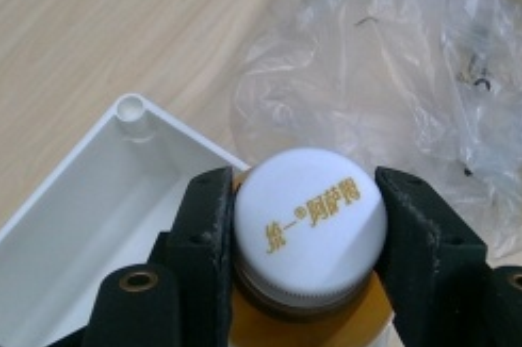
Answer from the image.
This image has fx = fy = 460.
Q: The white cap at (310, 226) is the target. Which way does the white plastic tray at (79, 233) have to move in the image to reach it, right or left?
A: right
Q: Is the white cap at (310, 226) narrow enough to be grasped by fingers that can open only to 7 cm? Yes or no?
A: yes
Q: Which way does the white plastic tray at (79, 233) need to move relative to the camera to reach the white cap at (310, 226), farther or closer?
A: closer
